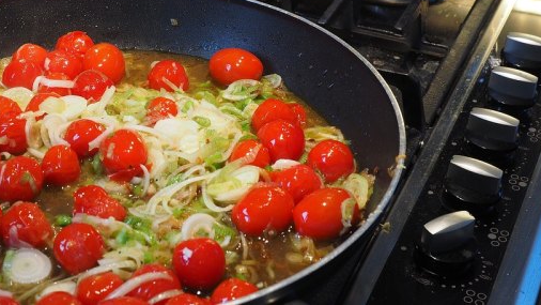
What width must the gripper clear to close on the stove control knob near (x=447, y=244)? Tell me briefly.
I'd estimate 4.1 centimetres.
